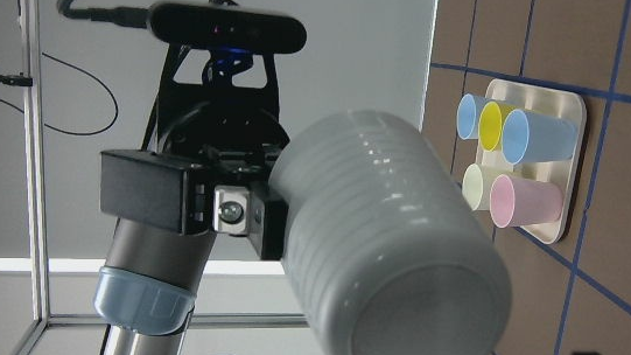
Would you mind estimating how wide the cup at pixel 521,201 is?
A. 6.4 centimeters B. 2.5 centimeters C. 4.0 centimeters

A

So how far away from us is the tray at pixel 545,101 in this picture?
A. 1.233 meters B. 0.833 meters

B

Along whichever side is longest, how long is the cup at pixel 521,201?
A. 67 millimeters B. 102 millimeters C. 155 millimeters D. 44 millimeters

B

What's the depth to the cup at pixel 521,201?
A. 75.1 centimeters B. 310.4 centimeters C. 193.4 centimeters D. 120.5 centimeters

A

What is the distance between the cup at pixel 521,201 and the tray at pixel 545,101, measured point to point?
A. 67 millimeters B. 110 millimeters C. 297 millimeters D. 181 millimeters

D

